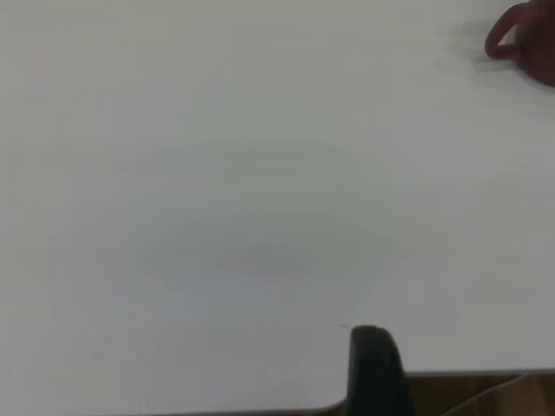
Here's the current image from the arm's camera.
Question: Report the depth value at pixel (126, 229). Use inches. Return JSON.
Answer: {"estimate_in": 20.1}

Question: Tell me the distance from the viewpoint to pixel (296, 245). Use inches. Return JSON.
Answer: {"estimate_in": 20.0}

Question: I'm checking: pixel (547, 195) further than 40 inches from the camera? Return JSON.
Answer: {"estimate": false}

